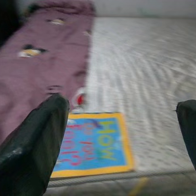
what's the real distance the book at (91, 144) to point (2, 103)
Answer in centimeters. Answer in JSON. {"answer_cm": 21.6}
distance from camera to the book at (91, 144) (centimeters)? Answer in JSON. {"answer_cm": 37.7}
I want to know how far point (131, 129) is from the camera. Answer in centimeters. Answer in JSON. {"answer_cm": 42.4}
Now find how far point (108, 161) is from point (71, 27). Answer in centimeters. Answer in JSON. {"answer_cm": 88.6}
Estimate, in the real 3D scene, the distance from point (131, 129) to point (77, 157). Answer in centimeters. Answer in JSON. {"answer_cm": 15.4}
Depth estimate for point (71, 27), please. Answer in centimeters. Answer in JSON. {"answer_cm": 101.1}
